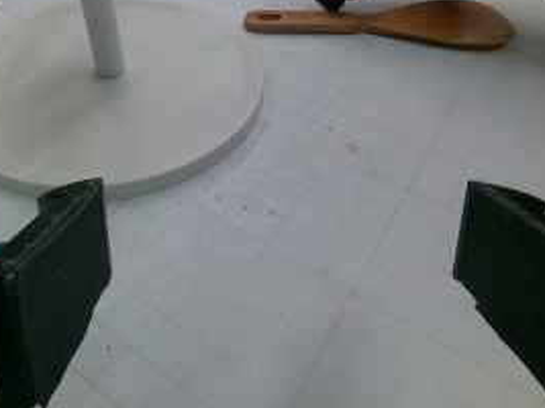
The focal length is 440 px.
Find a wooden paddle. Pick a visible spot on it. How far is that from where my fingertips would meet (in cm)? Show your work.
Where the fingertips would meet: at (276, 210), depth ≈ 11.4 cm
Wooden paddle: at (460, 23), depth ≈ 36.5 cm
Ahead = object depth − fingertip depth = 36.5 − 11.4 = 25.1 cm
Right of the fingertips ≈ 17.4 cm
Down from the fingertips ≈ -13.8 cm
Total distance = √(ahead² + right² + down²) = √(25.1² + 17.4² + (-13.8)²) = 33.5 cm
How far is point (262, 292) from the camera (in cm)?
20.8
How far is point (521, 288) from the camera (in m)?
0.08
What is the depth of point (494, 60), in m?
0.35
